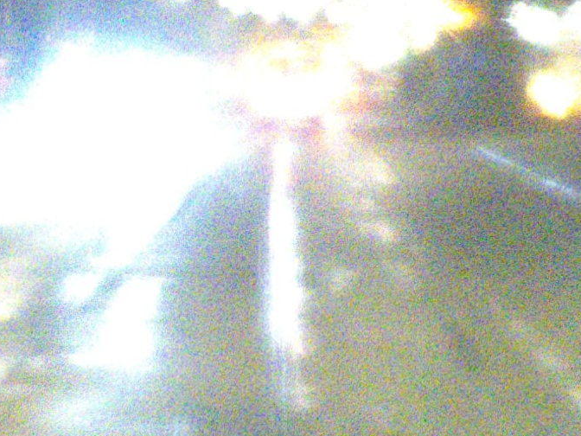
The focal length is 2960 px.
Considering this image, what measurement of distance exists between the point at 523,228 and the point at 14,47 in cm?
3405

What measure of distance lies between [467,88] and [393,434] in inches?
1059

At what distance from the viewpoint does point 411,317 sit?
788 inches

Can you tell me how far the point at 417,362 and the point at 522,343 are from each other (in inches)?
37.8

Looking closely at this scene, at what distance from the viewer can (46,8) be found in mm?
72604

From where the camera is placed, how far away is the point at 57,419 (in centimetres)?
1405

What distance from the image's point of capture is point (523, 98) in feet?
132

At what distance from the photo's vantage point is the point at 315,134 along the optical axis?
3050 inches

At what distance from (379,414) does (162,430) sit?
4.07ft

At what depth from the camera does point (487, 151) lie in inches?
1588

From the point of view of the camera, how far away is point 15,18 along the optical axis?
72.6 metres

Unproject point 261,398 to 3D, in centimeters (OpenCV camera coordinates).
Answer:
(-14, 89, 1472)

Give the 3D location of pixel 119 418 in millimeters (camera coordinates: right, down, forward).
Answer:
(-802, 933, 13951)

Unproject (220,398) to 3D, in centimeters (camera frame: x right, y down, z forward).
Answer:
(-34, 89, 1471)

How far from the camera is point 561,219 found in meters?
40.3

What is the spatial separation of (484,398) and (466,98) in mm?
25746

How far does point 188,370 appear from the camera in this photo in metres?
15.5

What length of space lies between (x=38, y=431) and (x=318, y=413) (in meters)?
1.37
